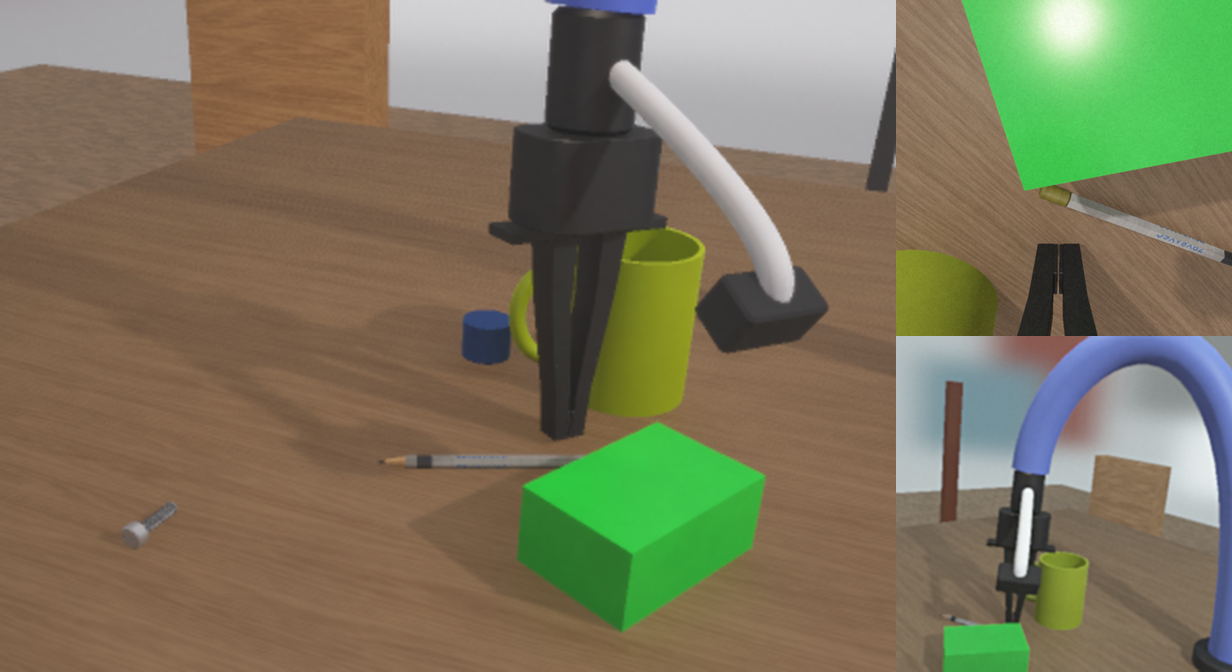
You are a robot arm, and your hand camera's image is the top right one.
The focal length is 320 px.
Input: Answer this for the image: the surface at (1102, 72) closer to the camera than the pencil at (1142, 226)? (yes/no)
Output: Yes.
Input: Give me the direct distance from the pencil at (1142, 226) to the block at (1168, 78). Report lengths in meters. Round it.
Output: About 0.08 m.
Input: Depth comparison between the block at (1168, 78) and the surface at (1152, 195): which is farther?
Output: The surface at (1152, 195).
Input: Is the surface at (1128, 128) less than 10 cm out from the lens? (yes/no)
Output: Yes.
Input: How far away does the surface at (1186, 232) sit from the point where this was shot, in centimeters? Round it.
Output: About 15 cm.
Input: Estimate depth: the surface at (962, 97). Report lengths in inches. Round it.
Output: About 4 in.
